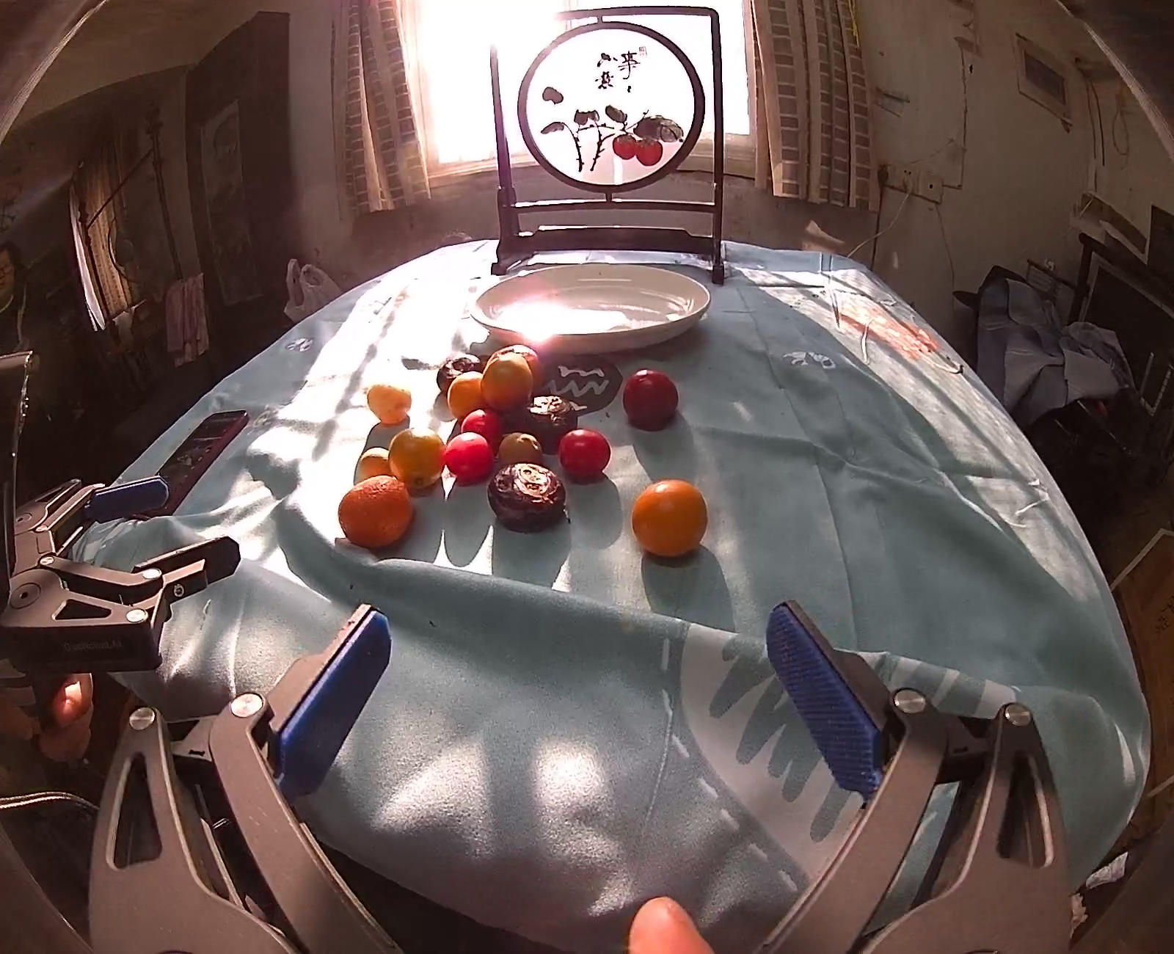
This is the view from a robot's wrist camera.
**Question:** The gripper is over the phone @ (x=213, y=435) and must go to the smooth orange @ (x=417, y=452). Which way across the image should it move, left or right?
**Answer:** Right

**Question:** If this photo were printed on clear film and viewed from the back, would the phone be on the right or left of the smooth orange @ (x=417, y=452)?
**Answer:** Right

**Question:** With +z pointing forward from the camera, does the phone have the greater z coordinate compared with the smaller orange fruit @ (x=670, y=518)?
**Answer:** Yes

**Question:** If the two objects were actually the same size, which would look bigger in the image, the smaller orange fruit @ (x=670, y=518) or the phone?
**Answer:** The smaller orange fruit

